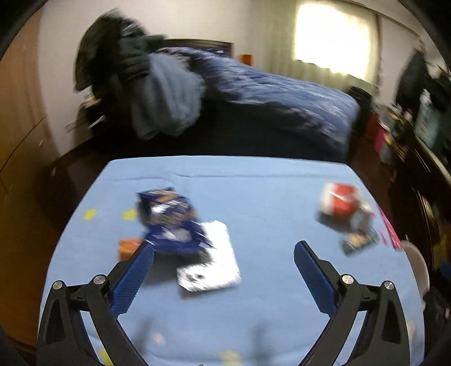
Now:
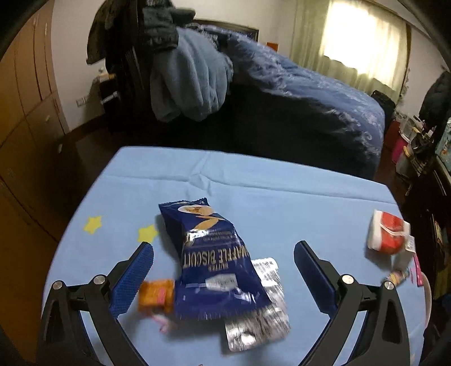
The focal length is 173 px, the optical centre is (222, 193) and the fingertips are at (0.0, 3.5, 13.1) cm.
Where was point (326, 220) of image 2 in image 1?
[275, 195]
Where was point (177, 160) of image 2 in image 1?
[151, 165]
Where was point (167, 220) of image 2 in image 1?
[144, 203]
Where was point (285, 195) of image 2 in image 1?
[238, 180]
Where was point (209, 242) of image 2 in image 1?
[170, 210]
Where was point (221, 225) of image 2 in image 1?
[179, 199]
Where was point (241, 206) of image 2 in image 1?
[199, 191]
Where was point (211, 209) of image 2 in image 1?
[175, 192]
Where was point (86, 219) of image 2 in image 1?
[84, 212]
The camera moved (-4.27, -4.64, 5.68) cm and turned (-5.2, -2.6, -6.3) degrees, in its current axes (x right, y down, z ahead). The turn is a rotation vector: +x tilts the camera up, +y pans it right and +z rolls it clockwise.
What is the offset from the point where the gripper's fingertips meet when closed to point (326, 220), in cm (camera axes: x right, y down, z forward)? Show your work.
Match in image 1: (275, 195)
Lens distortion: too large to triangulate
Depth ≈ 19.7 cm
Right of the camera ≈ 13.7 cm
Down from the camera ≈ 3.5 cm
Offset = (right, down, depth) − fingertips = (13.7, 3.5, 19.7) − (0.0, 3.5, 13.1) = (13.7, 0.0, 6.6) cm
Is that point where the fingertips would close? no
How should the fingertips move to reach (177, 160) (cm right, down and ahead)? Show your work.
Match in image 1: (151, 165)
Lens distortion: too large to triangulate
Depth ≈ 25.2 cm
Right of the camera ≈ -6.8 cm
Down from the camera ≈ -5.0 cm
Offset = (right, down, depth) − fingertips = (-6.8, -5.0, 25.2) − (0.0, 3.5, 13.1) = (-6.8, -8.5, 12.1) cm
Is that point where the fingertips would close? no
